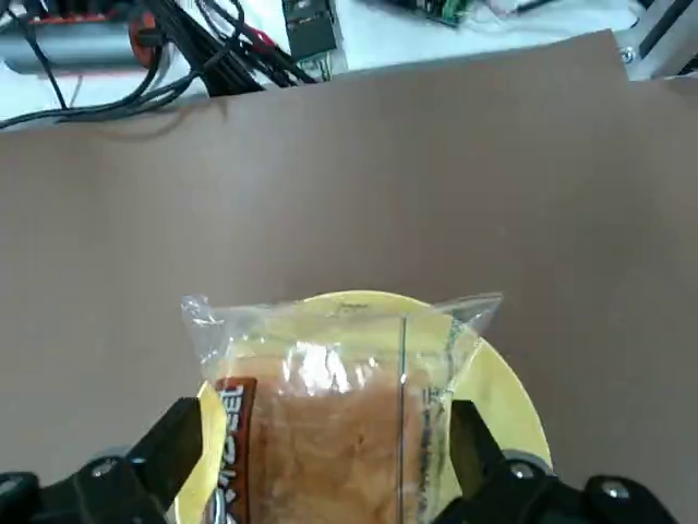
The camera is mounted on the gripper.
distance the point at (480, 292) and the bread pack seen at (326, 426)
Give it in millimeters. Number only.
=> 136
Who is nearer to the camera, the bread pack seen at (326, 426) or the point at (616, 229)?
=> bread pack seen at (326, 426)
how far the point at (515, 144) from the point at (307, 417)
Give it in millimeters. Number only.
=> 214
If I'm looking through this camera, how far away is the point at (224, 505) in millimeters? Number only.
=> 143
